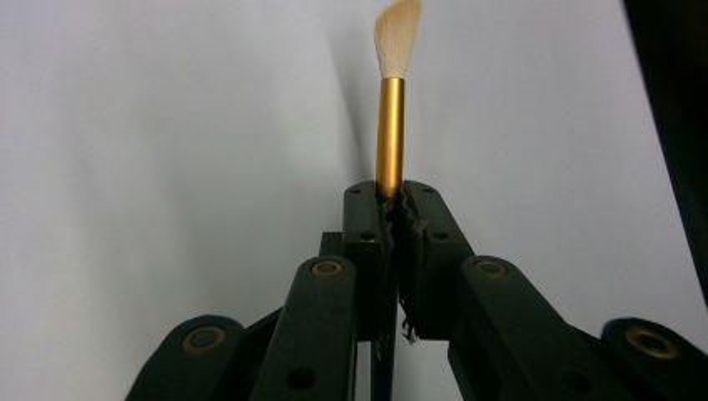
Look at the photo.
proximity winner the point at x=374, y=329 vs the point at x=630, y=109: point at x=374, y=329
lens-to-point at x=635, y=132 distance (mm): 131
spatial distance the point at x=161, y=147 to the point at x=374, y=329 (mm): 101
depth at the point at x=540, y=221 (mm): 132
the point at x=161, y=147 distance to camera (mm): 130
